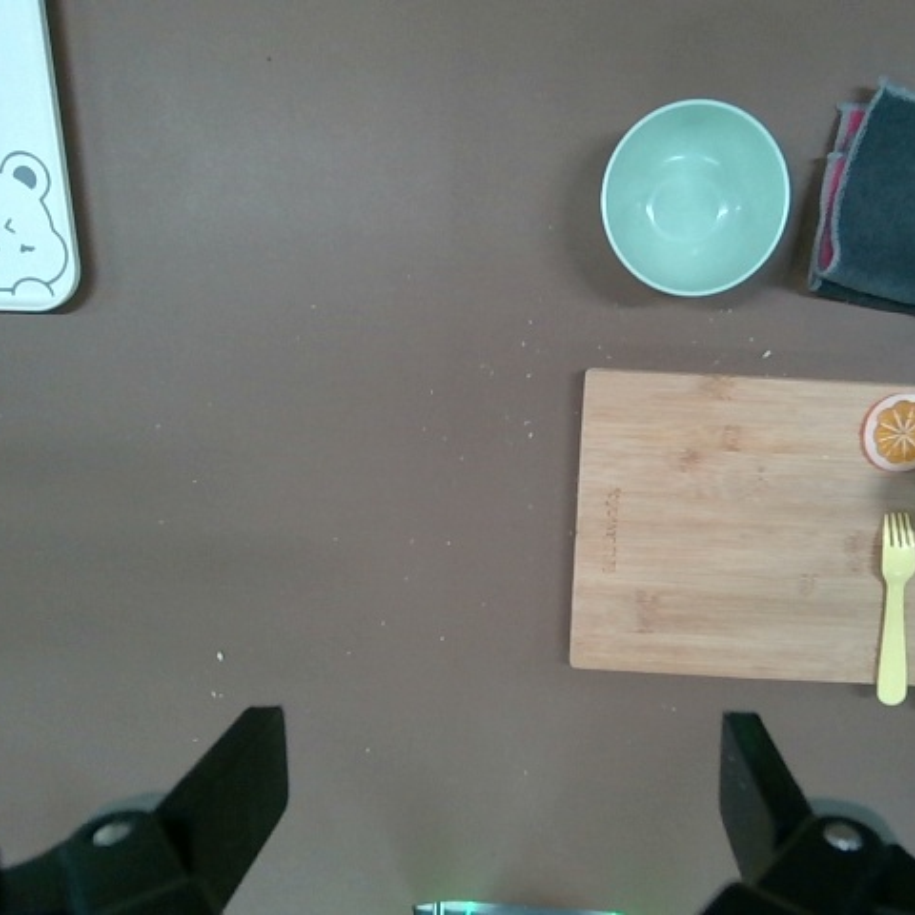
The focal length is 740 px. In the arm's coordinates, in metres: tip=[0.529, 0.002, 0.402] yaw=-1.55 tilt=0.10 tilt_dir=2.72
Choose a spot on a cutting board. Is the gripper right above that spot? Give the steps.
Cutting board: at (734, 500)
Spot straight below the gripper: (561, 431)
Gap right in the image ≈ 0.129 m
Gap up in the image ≈ -0.050 m
Image right, in the arm's axes = (cos(yaw), sin(yaw)) = (cos(-1.55), sin(-1.55)) = (0.021, -1.000)
Image up, in the arm's axes = (-sin(yaw), cos(yaw)) = (1.000, 0.021)
Move = gap right × image right + gap up × image up = 0.129 × (0.021, -1.000) + (-0.050) × (1.000, 0.021) = (-0.047, -0.130) m
Goal = tip + move = (0.529, 0.002) + (-0.047, -0.130) = (0.482, -0.128) m
Length of the move = √((-0.047)² + (-0.130)²) = 0.138 m
Lined up (within 0.02 m)? 0.138 ≥ 0.02, so no
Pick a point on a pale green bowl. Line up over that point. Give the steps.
Pale green bowl: at (696, 191)
Spot straight below the gripper: (561, 431)
Gap right in the image ≈ 0.094 m
Gap up in the image ≈ 0.170 m
Image right, in the arm's axes = (cos(yaw), sin(yaw)) = (cos(-1.55), sin(-1.55)) = (0.021, -1.000)
Image up, in the arm's axes = (-sin(yaw), cos(yaw)) = (1.000, 0.021)
Move = gap right × image right + gap up × image up = 0.094 × (0.021, -1.000) + 0.170 × (1.000, 0.021) = (0.172, -0.090) m
Goal = tip + move = (0.529, 0.002) + (0.172, -0.090) = (0.701, -0.088) m
Length of the move = √(0.172² + (-0.090)²) = 0.194 m
Lined up already (within 0.02 m)? 0.194 ≥ 0.02, so no
